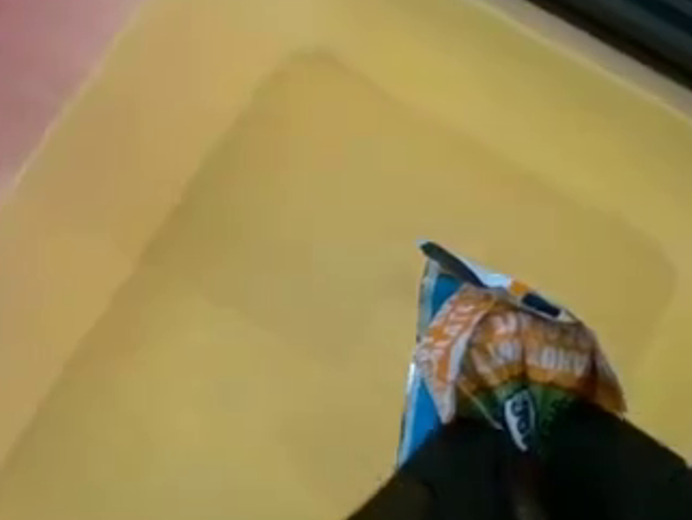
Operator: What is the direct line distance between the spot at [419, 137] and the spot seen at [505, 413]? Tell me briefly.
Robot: About 18.1 centimetres.
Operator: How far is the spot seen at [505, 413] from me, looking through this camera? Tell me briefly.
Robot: Maybe 8.6 centimetres.
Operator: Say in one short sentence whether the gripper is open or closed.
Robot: The gripper is closed on a crumpled wrapper.
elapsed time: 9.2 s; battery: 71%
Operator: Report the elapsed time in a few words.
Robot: 9.2 s elapsed
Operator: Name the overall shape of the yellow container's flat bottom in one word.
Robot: Rectangular
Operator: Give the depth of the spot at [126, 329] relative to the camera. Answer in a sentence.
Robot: I'd say 25.2 centimetres.
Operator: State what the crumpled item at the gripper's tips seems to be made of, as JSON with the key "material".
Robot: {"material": "plastic"}
